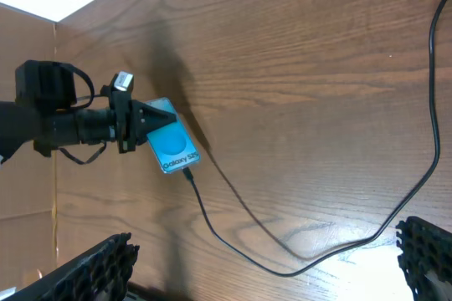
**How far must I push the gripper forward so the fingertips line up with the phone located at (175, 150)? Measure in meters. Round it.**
0.36m

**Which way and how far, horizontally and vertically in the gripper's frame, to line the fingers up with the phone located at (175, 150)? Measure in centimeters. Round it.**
left by 14cm and down by 13cm

